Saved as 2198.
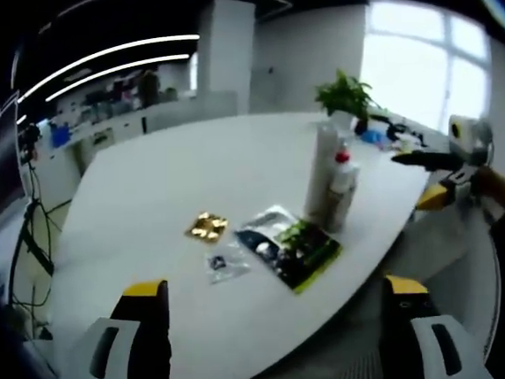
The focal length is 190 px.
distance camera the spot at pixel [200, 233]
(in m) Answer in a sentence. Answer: The scene depth at the spot at pixel [200, 233] is 0.310 m.
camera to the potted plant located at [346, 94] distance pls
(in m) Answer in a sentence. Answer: Looking through the camera, the potted plant located at [346, 94] is about 0.870 m away.
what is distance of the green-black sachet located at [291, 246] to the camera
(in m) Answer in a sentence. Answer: The z-distance from the camera to the green-black sachet located at [291, 246] is 0.280 m.
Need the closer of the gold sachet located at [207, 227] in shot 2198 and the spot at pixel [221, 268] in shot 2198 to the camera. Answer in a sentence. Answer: Of the gold sachet located at [207, 227] in shot 2198 and the spot at pixel [221, 268] in shot 2198, the one in front from the camera's view is the spot at pixel [221, 268] in shot 2198.
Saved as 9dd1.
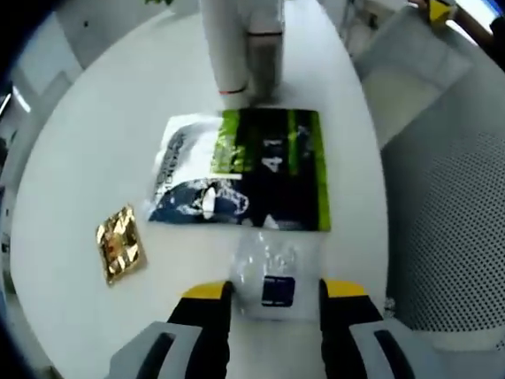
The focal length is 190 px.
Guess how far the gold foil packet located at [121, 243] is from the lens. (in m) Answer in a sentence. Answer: The range from the camera to the gold foil packet located at [121, 243] is 0.141 m.
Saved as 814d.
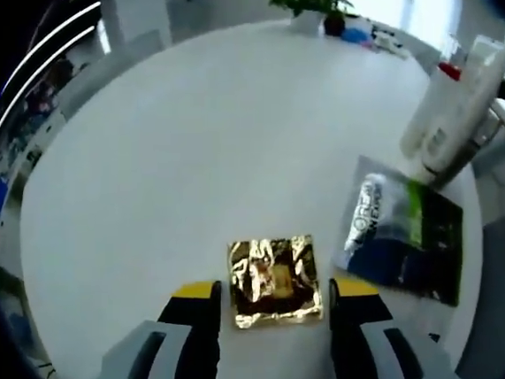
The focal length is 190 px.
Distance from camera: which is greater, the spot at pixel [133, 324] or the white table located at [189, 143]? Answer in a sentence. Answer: Between the spot at pixel [133, 324] and the white table located at [189, 143], the one lying at greater depth is the white table located at [189, 143].
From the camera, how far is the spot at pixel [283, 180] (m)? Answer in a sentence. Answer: Looking through the camera, the spot at pixel [283, 180] is about 0.163 m away.
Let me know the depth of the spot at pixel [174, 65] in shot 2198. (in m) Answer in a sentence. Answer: The distance between the lens and the spot at pixel [174, 65] in shot 2198 is 3.935 m.
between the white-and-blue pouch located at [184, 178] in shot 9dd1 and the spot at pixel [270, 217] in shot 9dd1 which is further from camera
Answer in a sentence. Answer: When the white-and-blue pouch located at [184, 178] in shot 9dd1 and the spot at pixel [270, 217] in shot 9dd1 are compared by camera distance, the farther is the white-and-blue pouch located at [184, 178] in shot 9dd1.
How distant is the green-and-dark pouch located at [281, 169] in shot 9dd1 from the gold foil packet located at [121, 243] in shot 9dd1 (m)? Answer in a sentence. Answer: The estimated distance from the green-and-dark pouch located at [281, 169] in shot 9dd1 to the gold foil packet located at [121, 243] in shot 9dd1 is 0.164 m.
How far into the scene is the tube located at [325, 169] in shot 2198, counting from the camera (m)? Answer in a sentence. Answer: The camera is separated from the tube located at [325, 169] in shot 2198 by 0.260 m.
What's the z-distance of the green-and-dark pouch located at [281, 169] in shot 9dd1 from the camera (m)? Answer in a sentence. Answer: The distance between the lens and the green-and-dark pouch located at [281, 169] in shot 9dd1 is 0.149 m.
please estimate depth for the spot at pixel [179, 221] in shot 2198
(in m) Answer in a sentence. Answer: The camera sees the spot at pixel [179, 221] in shot 2198 at a depth of 0.337 m.
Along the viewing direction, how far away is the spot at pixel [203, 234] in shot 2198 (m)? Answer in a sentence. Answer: The depth of the spot at pixel [203, 234] in shot 2198 is 0.307 m.
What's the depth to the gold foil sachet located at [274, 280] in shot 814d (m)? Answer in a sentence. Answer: Along the camera's viewing axis, the gold foil sachet located at [274, 280] in shot 814d is 0.119 m out.
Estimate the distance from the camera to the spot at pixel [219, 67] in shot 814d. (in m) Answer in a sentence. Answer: The distance between the lens and the spot at pixel [219, 67] in shot 814d is 0.338 m.
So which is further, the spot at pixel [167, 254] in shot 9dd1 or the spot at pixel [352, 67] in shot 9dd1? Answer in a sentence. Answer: Between the spot at pixel [167, 254] in shot 9dd1 and the spot at pixel [352, 67] in shot 9dd1, the object deeper in the scene is the spot at pixel [352, 67] in shot 9dd1.
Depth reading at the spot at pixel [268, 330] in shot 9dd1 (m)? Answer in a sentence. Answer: The spot at pixel [268, 330] in shot 9dd1 is at a depth of 0.105 m.
